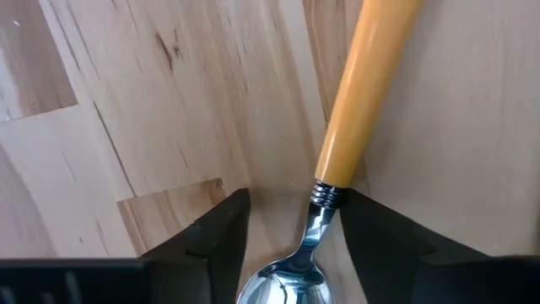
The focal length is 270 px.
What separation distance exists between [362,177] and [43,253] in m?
0.133

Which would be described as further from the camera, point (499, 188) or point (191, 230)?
point (499, 188)

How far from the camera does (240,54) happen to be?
0.094 m

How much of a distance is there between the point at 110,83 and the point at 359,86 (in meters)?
0.086

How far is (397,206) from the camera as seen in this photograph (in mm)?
109

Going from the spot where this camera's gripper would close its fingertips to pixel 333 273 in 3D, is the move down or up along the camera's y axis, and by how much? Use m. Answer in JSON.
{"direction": "down", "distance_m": 0.031}

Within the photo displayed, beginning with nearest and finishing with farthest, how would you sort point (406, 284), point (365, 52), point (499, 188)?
point (406, 284)
point (365, 52)
point (499, 188)

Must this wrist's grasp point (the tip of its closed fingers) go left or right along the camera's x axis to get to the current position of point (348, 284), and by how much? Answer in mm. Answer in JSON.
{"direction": "right", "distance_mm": 23}

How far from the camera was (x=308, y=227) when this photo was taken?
0.341 ft

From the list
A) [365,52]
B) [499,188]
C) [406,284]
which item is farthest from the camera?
[499,188]

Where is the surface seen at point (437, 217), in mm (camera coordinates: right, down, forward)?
(67, 26, 110)

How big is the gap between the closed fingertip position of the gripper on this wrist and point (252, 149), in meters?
0.028

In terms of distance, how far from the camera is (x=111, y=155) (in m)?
0.102

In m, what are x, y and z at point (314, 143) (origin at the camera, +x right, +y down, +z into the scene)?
(0.016, -0.004, 0.102)

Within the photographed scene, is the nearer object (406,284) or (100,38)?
(406,284)

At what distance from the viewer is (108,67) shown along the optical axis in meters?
0.095

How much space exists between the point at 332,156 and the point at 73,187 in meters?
0.098

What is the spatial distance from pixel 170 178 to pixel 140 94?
33mm

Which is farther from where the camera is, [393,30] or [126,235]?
[126,235]

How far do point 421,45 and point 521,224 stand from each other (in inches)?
3.38

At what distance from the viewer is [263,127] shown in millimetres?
100

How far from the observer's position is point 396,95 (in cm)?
9.8

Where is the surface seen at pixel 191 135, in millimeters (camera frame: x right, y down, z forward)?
(-29, -7, 101)

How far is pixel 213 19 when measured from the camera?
0.092 meters

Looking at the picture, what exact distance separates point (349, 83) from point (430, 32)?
0.036 m

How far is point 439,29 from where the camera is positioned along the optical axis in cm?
9.3

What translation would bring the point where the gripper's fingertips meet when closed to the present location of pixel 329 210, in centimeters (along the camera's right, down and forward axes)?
(1.1, 0.1, -1.1)
